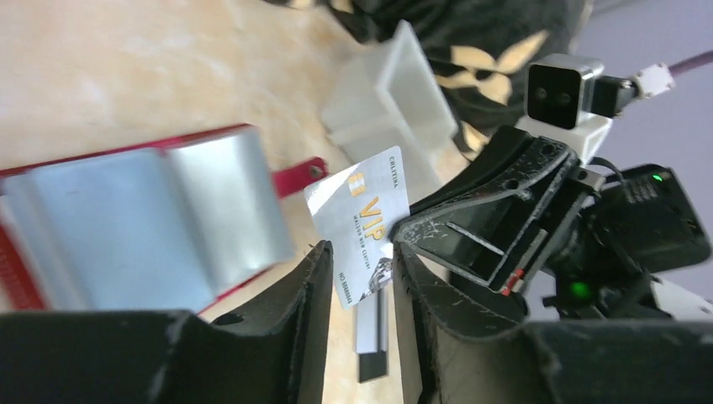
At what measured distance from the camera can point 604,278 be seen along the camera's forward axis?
289 mm

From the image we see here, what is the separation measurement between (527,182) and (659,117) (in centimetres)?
67.2

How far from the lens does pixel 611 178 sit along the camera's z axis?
26.8 cm

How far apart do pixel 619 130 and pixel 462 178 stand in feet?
2.206

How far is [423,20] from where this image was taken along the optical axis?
402 mm

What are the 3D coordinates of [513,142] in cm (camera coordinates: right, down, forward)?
(10.0, -3.9, 24.0)

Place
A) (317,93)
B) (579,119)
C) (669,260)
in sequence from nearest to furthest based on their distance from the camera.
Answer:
(579,119)
(669,260)
(317,93)

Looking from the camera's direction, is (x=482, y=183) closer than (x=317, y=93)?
Yes

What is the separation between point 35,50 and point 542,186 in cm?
28.0

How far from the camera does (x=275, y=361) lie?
0.055 meters

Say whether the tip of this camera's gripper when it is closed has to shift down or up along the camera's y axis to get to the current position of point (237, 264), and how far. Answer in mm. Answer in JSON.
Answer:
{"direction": "down", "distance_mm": 21}

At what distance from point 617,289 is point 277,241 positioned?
265 millimetres

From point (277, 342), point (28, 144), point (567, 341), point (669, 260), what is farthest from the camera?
point (669, 260)

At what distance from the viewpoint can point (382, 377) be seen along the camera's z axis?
36.9 centimetres

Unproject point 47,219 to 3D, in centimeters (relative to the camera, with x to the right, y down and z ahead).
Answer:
(-13.4, 0.7, 15.3)

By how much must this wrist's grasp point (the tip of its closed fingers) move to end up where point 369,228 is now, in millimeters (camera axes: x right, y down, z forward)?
(4, -5, 43)

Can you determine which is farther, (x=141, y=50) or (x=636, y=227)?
(x=636, y=227)

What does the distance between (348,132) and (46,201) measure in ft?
0.771

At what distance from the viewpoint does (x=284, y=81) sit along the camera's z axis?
1.037 ft

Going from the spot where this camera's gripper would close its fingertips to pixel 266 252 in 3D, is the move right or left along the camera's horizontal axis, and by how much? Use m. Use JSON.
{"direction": "left", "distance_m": 0.065}

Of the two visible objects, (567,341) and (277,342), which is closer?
(567,341)

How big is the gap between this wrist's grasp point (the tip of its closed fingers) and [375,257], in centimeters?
5.7

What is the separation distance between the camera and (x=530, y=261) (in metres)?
0.232

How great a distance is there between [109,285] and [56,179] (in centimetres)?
5.2

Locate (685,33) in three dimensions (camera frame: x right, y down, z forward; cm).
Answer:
(59.8, -31.2, 66.6)

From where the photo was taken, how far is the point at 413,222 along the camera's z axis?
202 mm

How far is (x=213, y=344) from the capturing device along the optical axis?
1.61 inches
